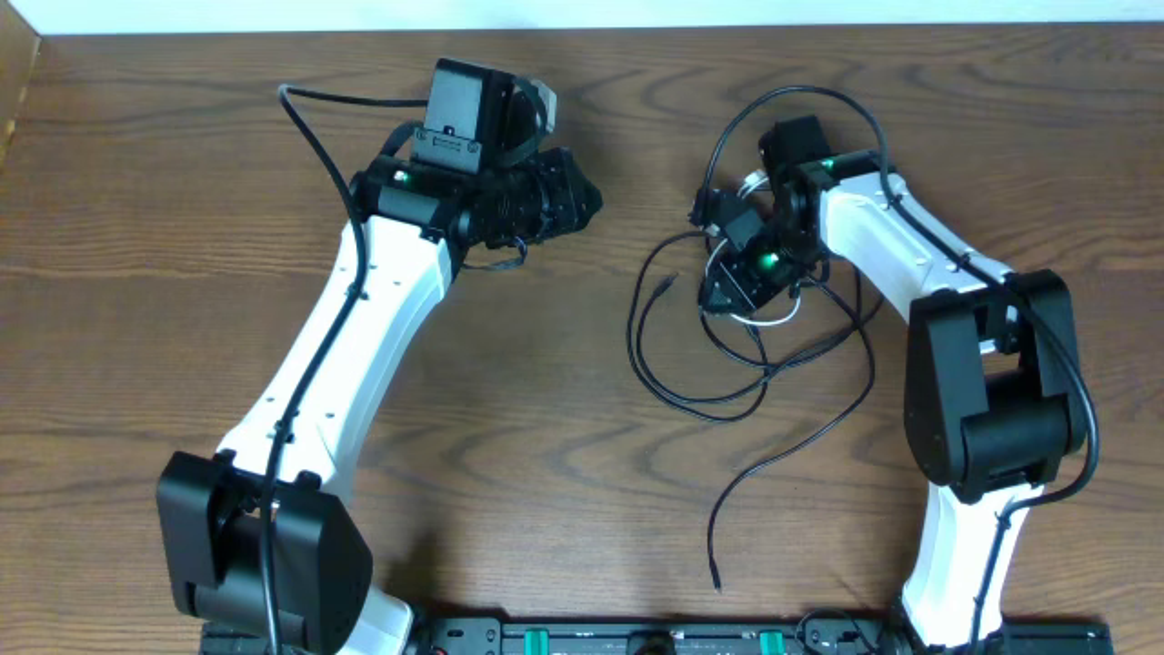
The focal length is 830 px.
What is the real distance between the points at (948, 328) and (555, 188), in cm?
32.1
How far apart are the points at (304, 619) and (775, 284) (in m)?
0.56
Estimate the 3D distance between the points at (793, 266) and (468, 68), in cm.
38.2
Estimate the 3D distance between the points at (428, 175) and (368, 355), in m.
0.14
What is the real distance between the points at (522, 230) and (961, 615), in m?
0.45
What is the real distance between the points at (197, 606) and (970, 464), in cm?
46.3
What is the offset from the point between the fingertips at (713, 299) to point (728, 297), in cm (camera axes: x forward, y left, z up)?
0.2, -1.7, 0.2
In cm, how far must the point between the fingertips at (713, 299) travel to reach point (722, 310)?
3.8
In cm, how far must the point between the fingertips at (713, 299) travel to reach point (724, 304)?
4.2
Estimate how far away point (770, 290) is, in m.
0.84
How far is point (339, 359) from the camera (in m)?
0.47
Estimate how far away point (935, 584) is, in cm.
63.3
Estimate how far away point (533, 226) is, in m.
0.68
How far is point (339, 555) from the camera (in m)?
0.44
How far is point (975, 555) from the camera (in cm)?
58.6
